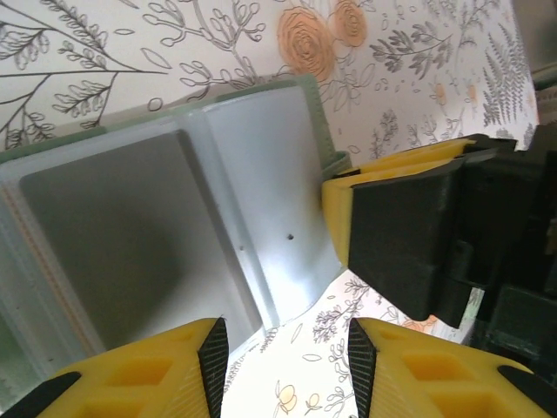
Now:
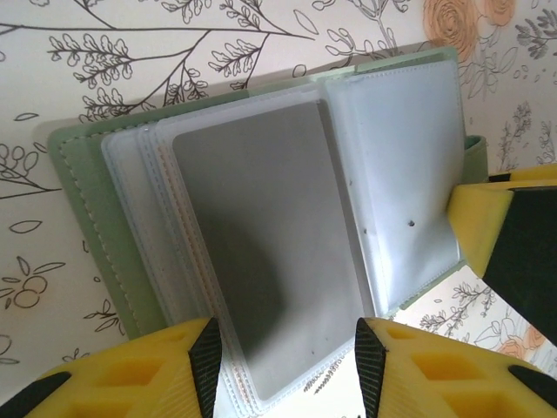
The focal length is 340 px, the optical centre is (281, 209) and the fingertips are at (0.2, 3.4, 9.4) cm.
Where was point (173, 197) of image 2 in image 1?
[25, 235]
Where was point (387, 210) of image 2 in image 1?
[263, 227]
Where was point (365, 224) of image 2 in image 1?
[240, 241]
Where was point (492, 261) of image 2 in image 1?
[351, 252]
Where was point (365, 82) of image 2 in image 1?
[223, 109]
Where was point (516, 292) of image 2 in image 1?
[372, 275]
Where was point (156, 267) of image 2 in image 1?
[10, 306]
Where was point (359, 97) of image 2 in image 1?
[219, 124]
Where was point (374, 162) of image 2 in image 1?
[242, 184]
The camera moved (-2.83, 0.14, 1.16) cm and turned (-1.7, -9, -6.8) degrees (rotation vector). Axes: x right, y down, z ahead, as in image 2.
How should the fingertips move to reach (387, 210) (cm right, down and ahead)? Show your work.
In image 1: (263, 227)
Lens distortion: small
With the camera's turn undone = (263, 227) rotated by (1.7, 9, 6.8) degrees = (315, 218)
Parallax in x = 315 - 387 = -72 px
Pixels from centre = 315 - 281 = 34 px
Depth = (focal length * move right - pixels from centre * move ahead) / parallax = (340 * (-2.83) - 34 * 1.16) / (-72) = (-962.2 - 39.44) / (-72) = -1001.64 / (-72) = 13.9 cm
Right of the camera = (x - centre x) * depth / focal length = (387 - 281) * 13.9 / 340 = 4.3 cm
Down from the camera = (y - centre y) * depth / focal length = (210 - 209) * 13.9 / 340 = 0.0 cm
Offset = (right, down, depth) - fingertips = (4.3, 0.0, 13.9) - (0.2, 3.4, 9.4) = (4.1, -3.4, 4.5) cm
Would the fingertips close on that exact spot? no
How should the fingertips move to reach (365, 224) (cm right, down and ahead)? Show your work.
In image 1: (240, 241)
Lens distortion: small
With the camera's turn undone = (240, 241) rotated by (1.7, 9, 6.8) degrees = (291, 229)
Parallax in x = 291 - 365 = -74 px
Pixels from centre = 291 - 281 = 10 px
Depth = (focal length * move right - pixels from centre * move ahead) / parallax = (340 * (-2.83) - 10 * 1.16) / (-74) = (-962.2 - 11.6) / (-74) = -973.8 / (-74) = 13.2 cm
Right of the camera = (x - centre x) * depth / focal length = (365 - 281) * 13.2 / 340 = 3.3 cm
Down from the camera = (y - centre y) * depth / focal length = (224 - 209) * 13.2 / 340 = 0.6 cm
Offset = (right, down, depth) - fingertips = (3.3, 0.6, 13.2) - (0.2, 3.4, 9.4) = (3.1, -2.8, 3.8) cm
Would the fingertips close on that exact spot? no
